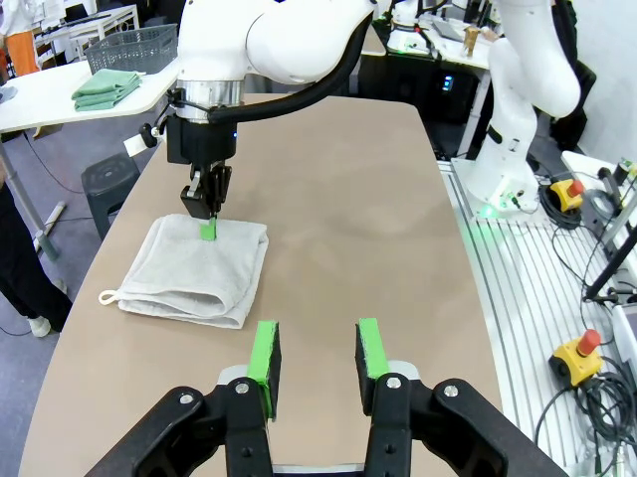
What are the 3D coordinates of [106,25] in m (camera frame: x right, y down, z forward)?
(-2.076, -2.159, 2.669)

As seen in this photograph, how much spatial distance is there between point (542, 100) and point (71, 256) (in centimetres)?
208.0

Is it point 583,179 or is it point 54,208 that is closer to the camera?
point 583,179

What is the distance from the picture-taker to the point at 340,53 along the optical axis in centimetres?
33.8

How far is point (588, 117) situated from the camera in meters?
2.537

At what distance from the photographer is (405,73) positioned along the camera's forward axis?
172.0 centimetres

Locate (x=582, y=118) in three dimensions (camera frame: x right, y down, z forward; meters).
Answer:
(2.422, -1.140, 2.518)

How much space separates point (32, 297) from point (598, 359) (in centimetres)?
164.7

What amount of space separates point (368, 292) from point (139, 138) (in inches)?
15.01

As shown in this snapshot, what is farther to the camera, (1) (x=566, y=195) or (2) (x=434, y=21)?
(2) (x=434, y=21)

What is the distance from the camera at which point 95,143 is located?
237.2 centimetres

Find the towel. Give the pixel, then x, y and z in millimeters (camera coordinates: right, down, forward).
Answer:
(195,273), at (-174, 43, 501)

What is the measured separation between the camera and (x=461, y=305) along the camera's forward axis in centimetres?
48.3

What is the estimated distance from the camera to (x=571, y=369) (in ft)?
1.639

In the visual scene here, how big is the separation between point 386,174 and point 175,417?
64.4 cm

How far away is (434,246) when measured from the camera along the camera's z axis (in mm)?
556

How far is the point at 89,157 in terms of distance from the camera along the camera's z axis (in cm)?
224.5

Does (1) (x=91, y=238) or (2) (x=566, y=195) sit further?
(1) (x=91, y=238)

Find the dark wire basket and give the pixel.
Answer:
(132,47)
